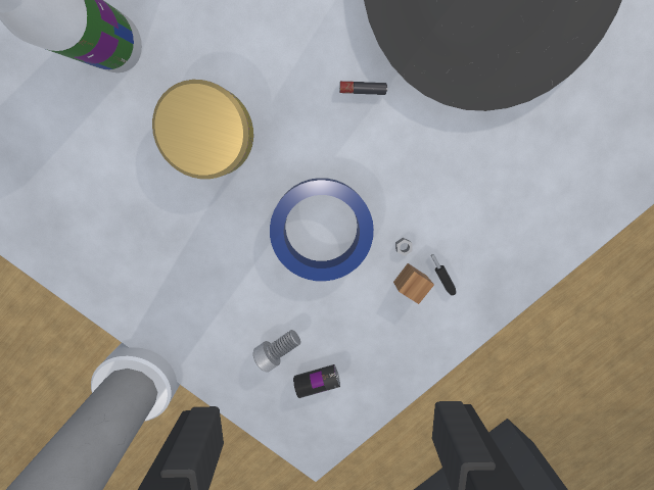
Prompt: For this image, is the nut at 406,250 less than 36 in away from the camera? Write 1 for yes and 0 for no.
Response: 1

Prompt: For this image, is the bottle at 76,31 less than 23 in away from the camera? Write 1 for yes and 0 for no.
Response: 1

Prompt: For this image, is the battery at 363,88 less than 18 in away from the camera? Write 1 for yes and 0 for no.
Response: 1

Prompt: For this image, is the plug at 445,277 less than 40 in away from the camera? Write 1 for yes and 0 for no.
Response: 1

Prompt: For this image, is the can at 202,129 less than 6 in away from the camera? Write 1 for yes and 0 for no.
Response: 0

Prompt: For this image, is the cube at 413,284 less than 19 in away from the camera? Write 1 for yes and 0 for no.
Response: 1

